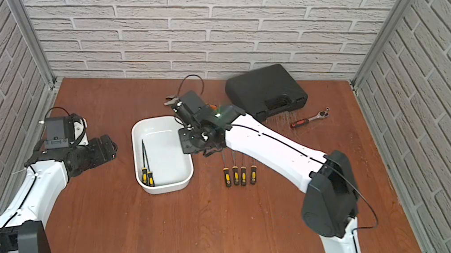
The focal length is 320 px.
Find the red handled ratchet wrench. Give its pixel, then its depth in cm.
(323, 114), 111.5 cm
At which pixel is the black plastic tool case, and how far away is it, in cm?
(276, 90), 114.8 cm
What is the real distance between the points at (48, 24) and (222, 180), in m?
0.77
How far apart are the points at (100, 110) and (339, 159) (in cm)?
83.5
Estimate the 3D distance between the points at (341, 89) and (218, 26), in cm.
53.2
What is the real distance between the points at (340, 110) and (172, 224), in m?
0.72
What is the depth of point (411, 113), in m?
0.97
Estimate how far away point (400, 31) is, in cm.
103.6
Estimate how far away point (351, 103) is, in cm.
117.9
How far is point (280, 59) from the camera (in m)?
1.21
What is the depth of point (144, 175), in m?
0.96
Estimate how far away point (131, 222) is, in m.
0.89
